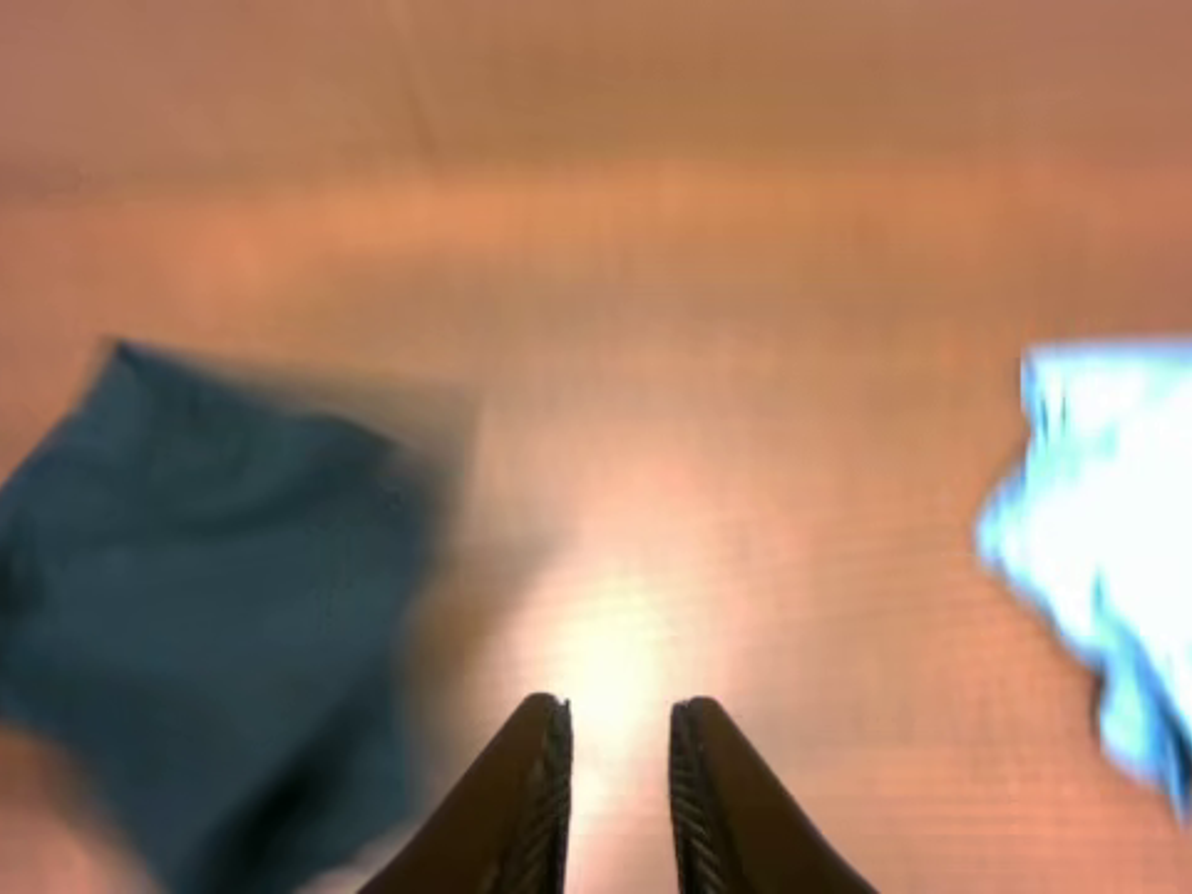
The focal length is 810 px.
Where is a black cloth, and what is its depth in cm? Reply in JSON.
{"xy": [157, 609], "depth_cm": 41.9}
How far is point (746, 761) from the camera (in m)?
0.074
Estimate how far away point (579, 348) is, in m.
0.476
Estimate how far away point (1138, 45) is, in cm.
44.4
